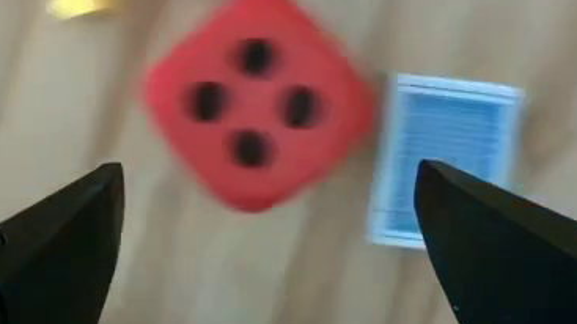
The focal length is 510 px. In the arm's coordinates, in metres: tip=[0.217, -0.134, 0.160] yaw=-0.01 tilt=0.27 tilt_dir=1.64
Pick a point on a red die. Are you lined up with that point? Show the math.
Red die: at (257, 99)
Going straight down, the gripper lands at: (257, 121)
Error right in the image ≈ -0.001 m
Error up in the image ≈ 0.009 m
Image right, in the arm's axes = (cos(yaw), sin(yaw)) = (cos(-0.01), sin(-0.01)) = (1.000, -0.010)
Image up, in the arm's axes = (-sin(yaw), cos(yaw)) = (0.010, 1.000)
Move = error right × image right + error up × image up = -0.001 × (1.000, -0.010) + 0.009 × (0.010, 1.000) = (-0.001, 0.009) m
Target = tip + move = (0.217, -0.134) + (-0.001, 0.009) = (0.216, -0.125) m
Length of the move = √((-0.001)² + 0.009²) = 0.009 m
Lined up (within 0.02 m)? 0.009 < 0.02, so yes
